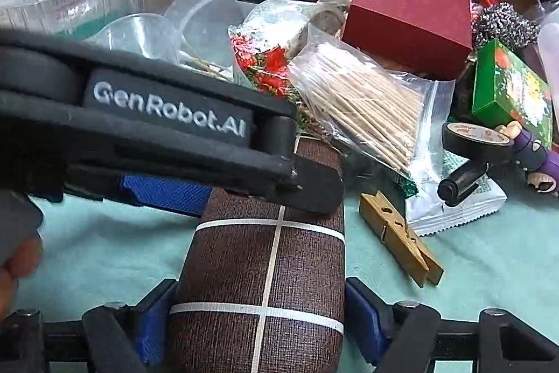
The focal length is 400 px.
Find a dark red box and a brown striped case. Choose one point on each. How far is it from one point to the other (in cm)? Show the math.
Dark red box: at (405, 17), depth ≈ 22.5 cm
Brown striped case: at (244, 333), depth ≈ 10.8 cm
Difference across the image ≈ 17.7 cm
Depth difference = 22.5 − 10.8 = 11.7 cm
Straight-line distance = √(difference across the image² + depth difference²) = √(17.7² + 11.7²) = 21.2 cm
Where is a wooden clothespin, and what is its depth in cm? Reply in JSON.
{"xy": [387, 223], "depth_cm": 18.6}
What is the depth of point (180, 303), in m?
0.122
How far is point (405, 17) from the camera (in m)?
0.225
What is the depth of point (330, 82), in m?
0.211
